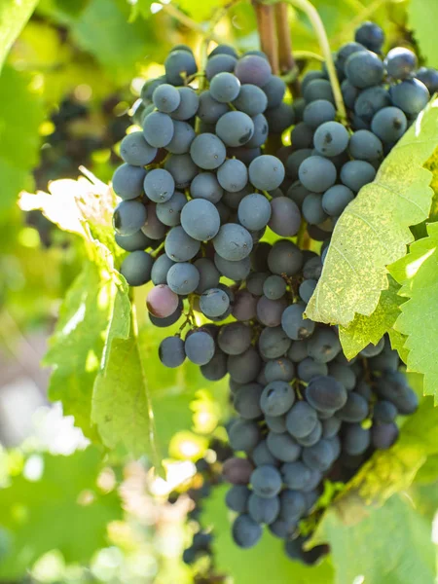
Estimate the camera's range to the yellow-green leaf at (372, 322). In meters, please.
Roughly 0.326 m.
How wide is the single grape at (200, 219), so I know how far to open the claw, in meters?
Roughly 0.016 m.
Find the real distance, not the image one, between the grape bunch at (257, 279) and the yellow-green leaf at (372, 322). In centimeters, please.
Roughly 5.2 cm.
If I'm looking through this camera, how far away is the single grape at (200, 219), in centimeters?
Roughly 32.6 cm.
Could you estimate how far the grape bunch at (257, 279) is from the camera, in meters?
Roughly 0.353 m.
